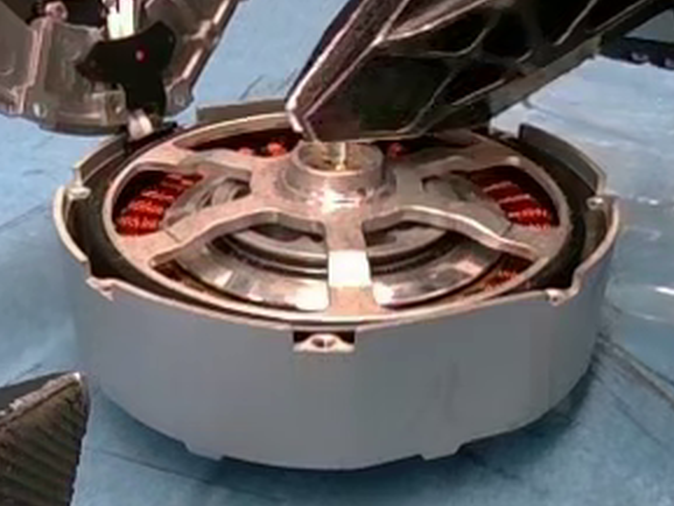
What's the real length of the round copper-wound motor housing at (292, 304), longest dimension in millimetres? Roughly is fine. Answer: Measured along its longest side, the round copper-wound motor housing at (292, 304) is about 78 mm.
